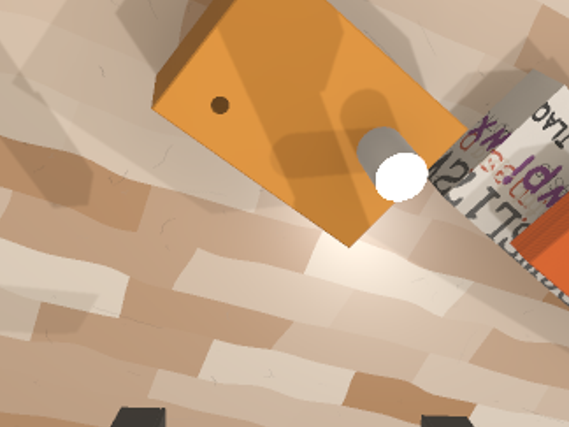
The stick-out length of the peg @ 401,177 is 2 cm.
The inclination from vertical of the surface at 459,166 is 0°.
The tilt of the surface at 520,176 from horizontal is 0°.
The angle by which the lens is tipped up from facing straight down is 31°.
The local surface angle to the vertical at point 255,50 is 90°.
